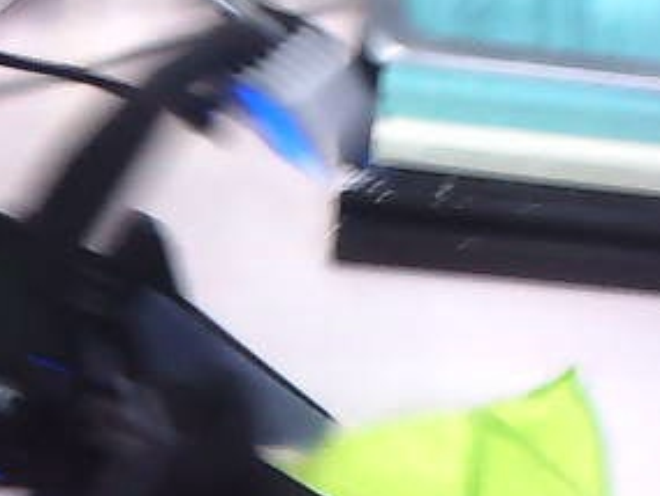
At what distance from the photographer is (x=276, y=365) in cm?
54.7

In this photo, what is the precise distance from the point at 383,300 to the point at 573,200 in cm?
11.6

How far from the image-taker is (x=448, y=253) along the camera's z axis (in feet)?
1.861

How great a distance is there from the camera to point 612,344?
0.555 metres

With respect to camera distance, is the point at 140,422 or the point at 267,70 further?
the point at 267,70

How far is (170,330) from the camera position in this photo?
296 millimetres

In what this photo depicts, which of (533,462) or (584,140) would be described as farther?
(584,140)

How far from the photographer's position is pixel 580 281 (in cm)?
57.3

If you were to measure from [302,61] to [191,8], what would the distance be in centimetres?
49.2

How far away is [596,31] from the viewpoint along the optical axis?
0.561 m

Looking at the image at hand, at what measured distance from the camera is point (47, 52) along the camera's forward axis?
2.229ft

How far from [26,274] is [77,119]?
426mm

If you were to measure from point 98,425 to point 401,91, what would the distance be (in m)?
0.361

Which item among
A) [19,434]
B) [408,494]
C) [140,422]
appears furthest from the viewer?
[408,494]

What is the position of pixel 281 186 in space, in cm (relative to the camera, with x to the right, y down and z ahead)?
(-2.8, -3.6, 61.7)

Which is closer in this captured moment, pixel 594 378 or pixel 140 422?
pixel 140 422

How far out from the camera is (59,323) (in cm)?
23.8

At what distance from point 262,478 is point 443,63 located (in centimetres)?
34.8

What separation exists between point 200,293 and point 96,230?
0.308m

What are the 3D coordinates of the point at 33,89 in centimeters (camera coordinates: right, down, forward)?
(-17.5, -9.6, 65.9)

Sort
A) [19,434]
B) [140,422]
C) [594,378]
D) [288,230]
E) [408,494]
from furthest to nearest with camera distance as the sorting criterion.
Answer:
[288,230] > [594,378] > [408,494] > [19,434] > [140,422]

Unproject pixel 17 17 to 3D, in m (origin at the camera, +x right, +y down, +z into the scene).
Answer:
(-0.196, -0.147, 0.698)

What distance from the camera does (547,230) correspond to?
0.564 meters
